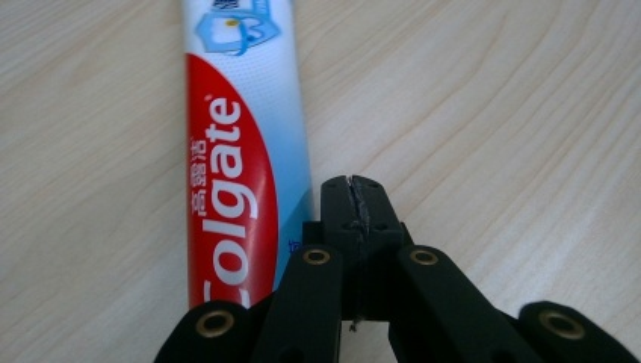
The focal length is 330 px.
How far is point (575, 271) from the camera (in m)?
0.123
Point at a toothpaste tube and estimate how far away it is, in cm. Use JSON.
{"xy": [248, 162], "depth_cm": 10.8}
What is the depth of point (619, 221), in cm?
13.1
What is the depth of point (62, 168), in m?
0.128
